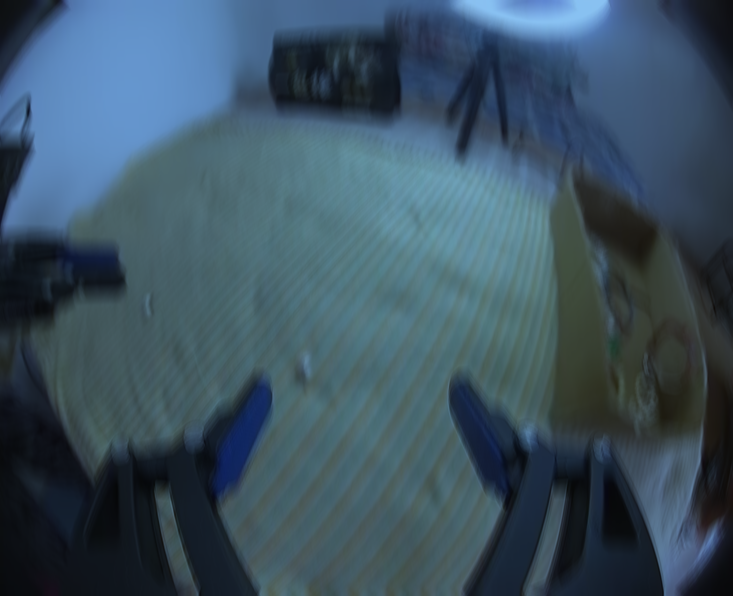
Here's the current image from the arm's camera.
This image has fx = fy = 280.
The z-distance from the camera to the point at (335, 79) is 353 mm.
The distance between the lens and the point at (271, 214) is 255 mm.
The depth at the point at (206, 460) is 61 mm.
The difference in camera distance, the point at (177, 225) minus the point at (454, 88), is -331 mm.
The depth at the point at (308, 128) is 361 mm.
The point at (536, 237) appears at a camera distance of 244 mm.
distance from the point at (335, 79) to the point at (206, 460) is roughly 506 mm
